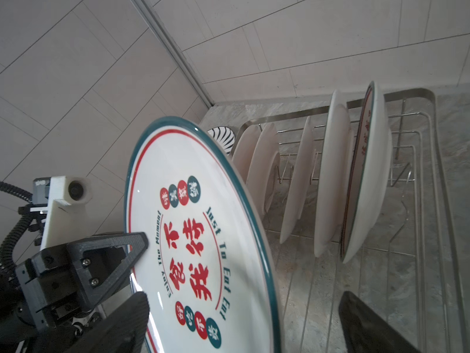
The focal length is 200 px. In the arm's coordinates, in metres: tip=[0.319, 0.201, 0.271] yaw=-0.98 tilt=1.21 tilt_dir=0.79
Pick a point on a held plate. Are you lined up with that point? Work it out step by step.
Held plate: pixel (195, 228)
Going straight down, the gripper lands at: (244, 307)
Error right in the picture ~ -0.036 m
Error up in the picture ~ 0.049 m
Picture right, in the arm's axes = (cos(yaw), sin(yaw)) = (cos(-0.98), sin(-0.98)) = (0.557, -0.830)
Picture up, in the arm's axes = (-sin(yaw), cos(yaw)) = (0.830, 0.557)
Move = error right * picture right + error up * picture up = -0.036 * (0.557, -0.830) + 0.049 * (0.830, 0.557) = (0.021, 0.057) m
New position = tip + move = (0.319, 0.201) + (0.021, 0.057) = (0.340, 0.258) m
Distance to move = sqrt(0.021**2 + 0.057**2) = 0.061 m
Lined up (within 0.02 m)? 0.061 >= 0.02, so no
